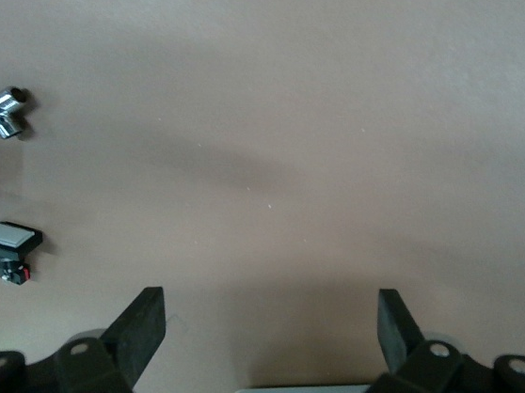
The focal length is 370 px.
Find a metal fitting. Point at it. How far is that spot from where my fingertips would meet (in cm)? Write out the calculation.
Where the fingertips would meet: pixel (270, 309), depth: about 16.4 cm
Metal fitting: pixel (7, 102), depth: about 31.8 cm
Forward = object depth - fingertip depth = 31.8 - 16.4 = 15.4 cm
Right of the fingertips: about -24.2 cm
Down from the fingertips: about -12.3 cm
Total distance = sqrt(forward^2 + right^2 + down^2) = sqrt(15.4^2 + (-24.2)^2 + (-12.3)^2) = 31.2 cm
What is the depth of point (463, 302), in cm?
35.2
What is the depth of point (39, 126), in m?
0.340
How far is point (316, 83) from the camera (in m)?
0.306
